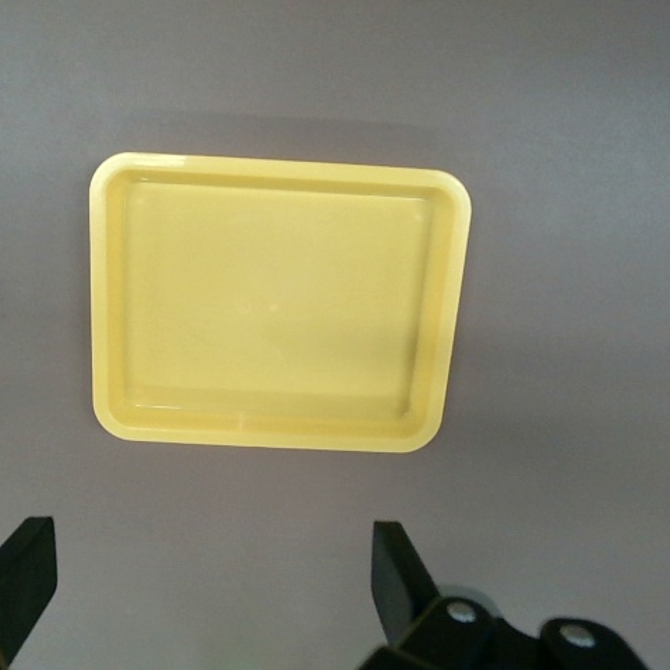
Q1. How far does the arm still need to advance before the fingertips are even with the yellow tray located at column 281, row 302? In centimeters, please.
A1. 36.2 cm

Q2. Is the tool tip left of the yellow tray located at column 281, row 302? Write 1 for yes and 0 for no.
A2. 1

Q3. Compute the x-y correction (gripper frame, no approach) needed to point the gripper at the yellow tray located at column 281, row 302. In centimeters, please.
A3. right 3.8 cm; up 5.2 cm

